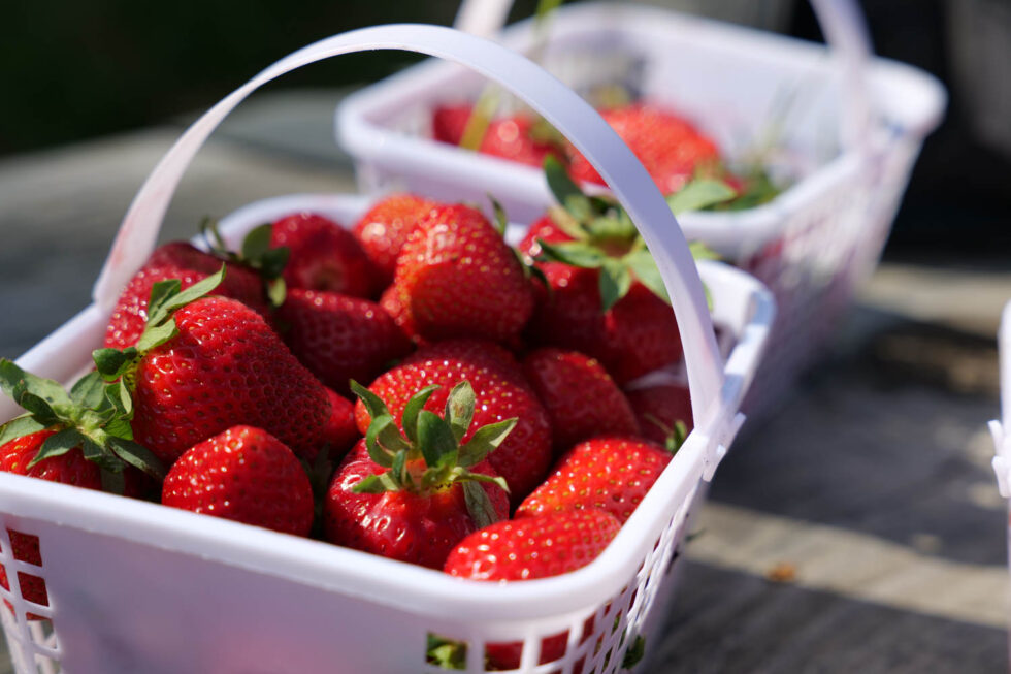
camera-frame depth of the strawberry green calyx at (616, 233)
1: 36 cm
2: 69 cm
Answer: 1: 36 cm
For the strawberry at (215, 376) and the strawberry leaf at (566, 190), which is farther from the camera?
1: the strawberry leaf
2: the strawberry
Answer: 1: the strawberry leaf
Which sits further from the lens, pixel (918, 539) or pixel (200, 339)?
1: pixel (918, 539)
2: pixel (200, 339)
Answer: 1: pixel (918, 539)
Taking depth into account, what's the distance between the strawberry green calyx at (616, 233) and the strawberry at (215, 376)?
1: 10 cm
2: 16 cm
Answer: 1: 10 cm
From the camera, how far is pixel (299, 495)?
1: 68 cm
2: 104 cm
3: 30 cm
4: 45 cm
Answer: 3: 30 cm
